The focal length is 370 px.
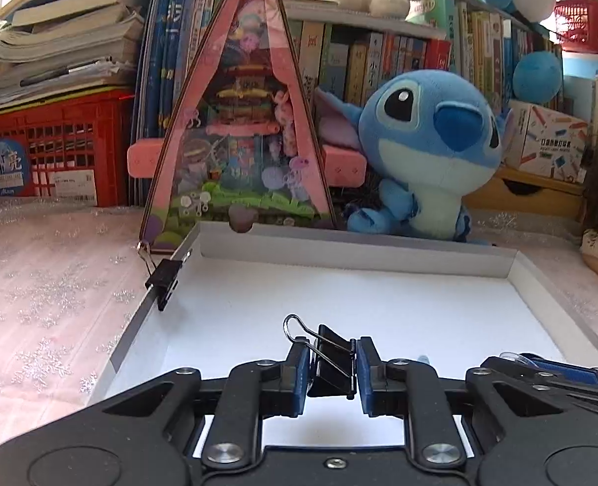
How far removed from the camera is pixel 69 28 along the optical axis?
29.3cm

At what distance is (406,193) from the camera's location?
1.047 ft

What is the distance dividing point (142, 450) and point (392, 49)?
0.45 metres

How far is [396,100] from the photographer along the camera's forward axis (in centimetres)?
30.2

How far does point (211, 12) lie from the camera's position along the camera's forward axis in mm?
344

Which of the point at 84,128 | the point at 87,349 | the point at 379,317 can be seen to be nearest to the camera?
the point at 87,349

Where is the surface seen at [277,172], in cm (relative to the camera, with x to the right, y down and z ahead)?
(-1.9, -6.1, 31.4)

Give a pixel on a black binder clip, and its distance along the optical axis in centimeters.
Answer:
(333, 361), 14.8 centimeters

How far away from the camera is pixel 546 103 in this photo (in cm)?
40.0

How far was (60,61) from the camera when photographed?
0.999ft

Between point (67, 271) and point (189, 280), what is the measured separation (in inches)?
4.53

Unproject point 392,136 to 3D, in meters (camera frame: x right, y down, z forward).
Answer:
(0.080, -0.093, 0.306)

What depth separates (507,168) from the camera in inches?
16.80

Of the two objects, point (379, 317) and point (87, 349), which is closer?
point (87, 349)

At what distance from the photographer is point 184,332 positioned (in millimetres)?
224

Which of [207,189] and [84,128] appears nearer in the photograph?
[207,189]

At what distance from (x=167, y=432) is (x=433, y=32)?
45.3 cm

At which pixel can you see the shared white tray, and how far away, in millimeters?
(527, 267), 291 millimeters

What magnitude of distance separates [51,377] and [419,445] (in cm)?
20.7
